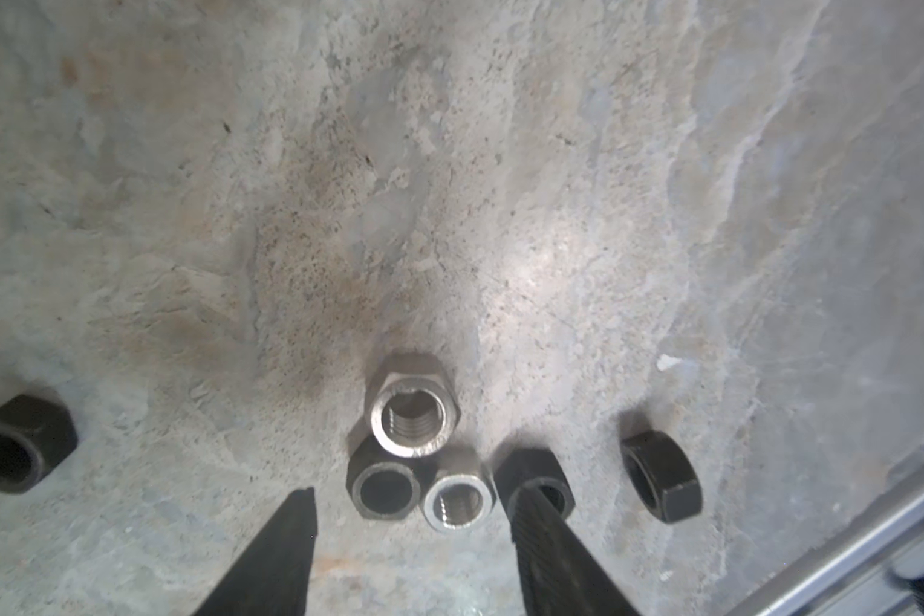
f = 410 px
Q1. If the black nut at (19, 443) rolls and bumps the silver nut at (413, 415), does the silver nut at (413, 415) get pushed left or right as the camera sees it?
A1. right

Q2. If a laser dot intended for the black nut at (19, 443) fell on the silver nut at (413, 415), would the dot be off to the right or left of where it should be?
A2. right

